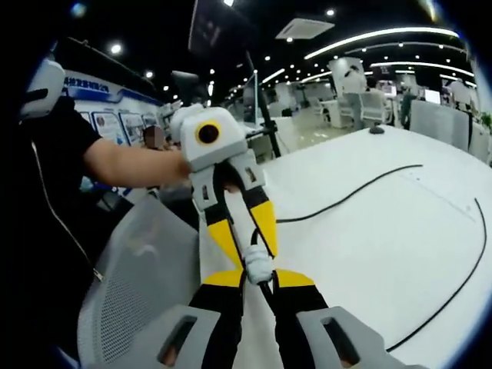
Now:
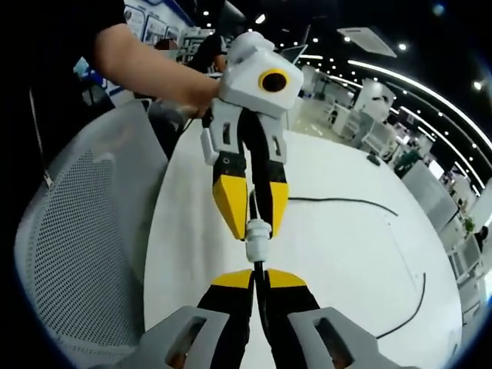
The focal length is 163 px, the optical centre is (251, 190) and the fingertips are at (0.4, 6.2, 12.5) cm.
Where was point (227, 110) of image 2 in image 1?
[202, 175]
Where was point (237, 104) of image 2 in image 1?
[205, 166]
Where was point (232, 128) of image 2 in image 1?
[208, 187]
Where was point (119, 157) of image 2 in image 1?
[157, 246]
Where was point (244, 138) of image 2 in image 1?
[229, 185]
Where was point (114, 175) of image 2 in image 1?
[156, 260]
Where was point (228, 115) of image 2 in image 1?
[203, 179]
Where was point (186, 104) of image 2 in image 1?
[185, 180]
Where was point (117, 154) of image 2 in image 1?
[154, 244]
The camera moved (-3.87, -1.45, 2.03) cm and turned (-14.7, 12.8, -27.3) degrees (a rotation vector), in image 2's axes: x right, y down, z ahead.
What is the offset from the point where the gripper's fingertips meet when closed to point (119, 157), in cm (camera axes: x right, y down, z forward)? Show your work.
Same point in image 1: (157, 246)
Lens distortion: too large to triangulate
Estimated depth ≈ 19.6 cm
Right of the camera ≈ -21.4 cm
Down from the camera ≈ -5.4 cm
Offset = (right, down, depth) - fingertips = (-21.4, -5.4, 19.6) - (0.4, 6.2, 12.5) = (-21.8, -11.6, 7.1) cm
If I closed now, would that point be between the fingertips? no
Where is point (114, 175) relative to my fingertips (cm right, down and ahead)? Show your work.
Same point in image 1: (156, 260)
Lens distortion: too large to triangulate
Estimated depth ≈ 18.1 cm
Right of the camera ≈ -20.8 cm
Down from the camera ≈ -2.2 cm
Offset = (right, down, depth) - fingertips = (-20.8, -2.2, 18.1) - (0.4, 6.2, 12.5) = (-21.2, -8.4, 5.6) cm
If I closed now, would that point be between the fingertips? no
